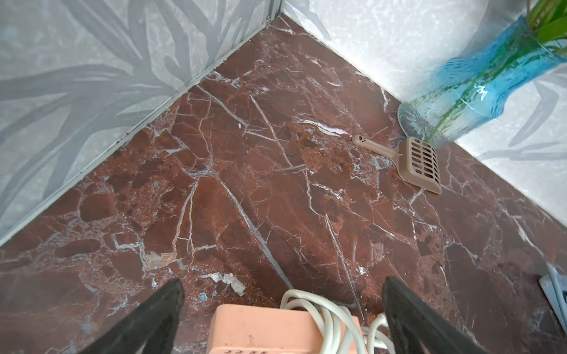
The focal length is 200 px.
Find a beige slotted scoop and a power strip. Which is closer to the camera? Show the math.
Beige slotted scoop: at (414, 156), depth ≈ 36.7 cm
Power strip: at (249, 329), depth ≈ 18.0 cm
Comparison: 18.0 < 36.7
Closer: power strip
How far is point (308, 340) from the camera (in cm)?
18.7
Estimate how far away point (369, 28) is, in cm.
41.2
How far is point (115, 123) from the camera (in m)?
0.291
